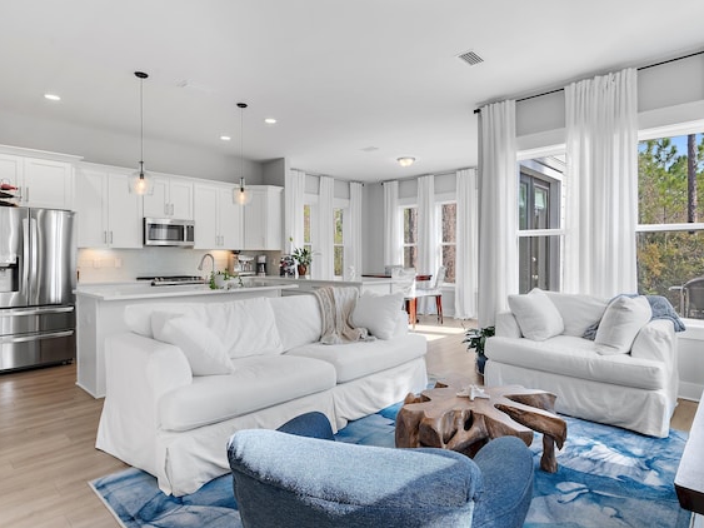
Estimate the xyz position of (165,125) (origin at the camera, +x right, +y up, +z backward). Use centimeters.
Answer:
(-236, 175, -558)

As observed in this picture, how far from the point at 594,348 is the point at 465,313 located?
191 inches

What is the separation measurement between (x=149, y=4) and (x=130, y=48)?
2.41 feet

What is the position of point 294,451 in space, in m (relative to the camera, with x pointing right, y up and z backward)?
(-0.11, -0.36, -0.85)

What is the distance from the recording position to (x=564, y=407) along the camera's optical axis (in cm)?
326

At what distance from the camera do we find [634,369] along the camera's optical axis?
9.60ft

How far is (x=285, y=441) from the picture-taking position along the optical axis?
883 millimetres

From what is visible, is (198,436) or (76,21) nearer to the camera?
(198,436)

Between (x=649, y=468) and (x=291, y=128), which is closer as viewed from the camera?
(x=649, y=468)

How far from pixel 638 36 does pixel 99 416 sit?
498 centimetres

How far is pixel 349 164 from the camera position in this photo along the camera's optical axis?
786 cm

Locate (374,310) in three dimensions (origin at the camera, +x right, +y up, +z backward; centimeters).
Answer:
(20, -41, -380)

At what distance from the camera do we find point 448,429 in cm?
217

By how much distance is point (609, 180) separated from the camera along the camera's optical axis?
3.98m

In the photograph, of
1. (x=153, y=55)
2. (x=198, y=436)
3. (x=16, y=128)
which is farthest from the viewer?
(x=16, y=128)

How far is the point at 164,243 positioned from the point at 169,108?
6.49 feet

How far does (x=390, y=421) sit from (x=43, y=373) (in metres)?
3.74

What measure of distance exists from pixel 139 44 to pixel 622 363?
14.0 ft

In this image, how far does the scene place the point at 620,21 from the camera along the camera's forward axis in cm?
313

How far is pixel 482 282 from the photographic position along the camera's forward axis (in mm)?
4919

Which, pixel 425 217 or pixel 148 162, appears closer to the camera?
pixel 148 162

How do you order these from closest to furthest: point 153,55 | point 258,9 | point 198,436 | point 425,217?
point 198,436 < point 258,9 < point 153,55 < point 425,217

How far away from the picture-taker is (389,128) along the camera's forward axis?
18.6 ft
